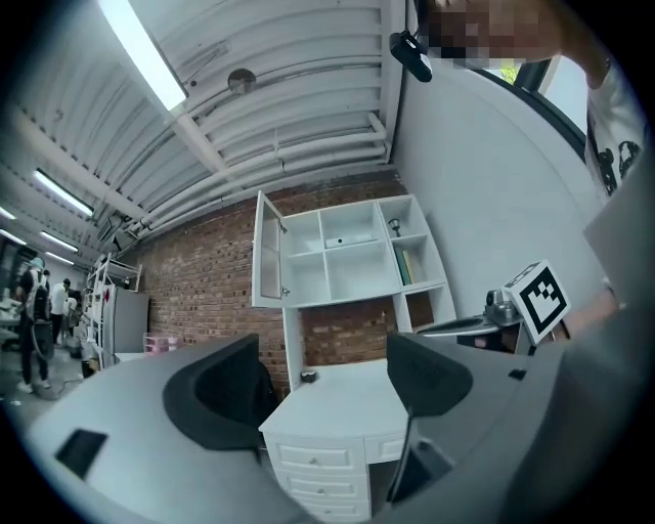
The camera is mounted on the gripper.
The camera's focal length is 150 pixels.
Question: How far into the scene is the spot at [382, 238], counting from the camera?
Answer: 100.9 cm

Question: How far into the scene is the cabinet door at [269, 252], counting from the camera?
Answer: 85.1 cm

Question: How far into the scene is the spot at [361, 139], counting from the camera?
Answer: 113.1 cm

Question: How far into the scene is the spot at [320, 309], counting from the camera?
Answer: 121.0 cm

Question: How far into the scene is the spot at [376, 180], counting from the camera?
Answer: 154.5 cm

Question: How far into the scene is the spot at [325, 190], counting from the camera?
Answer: 158.3 cm

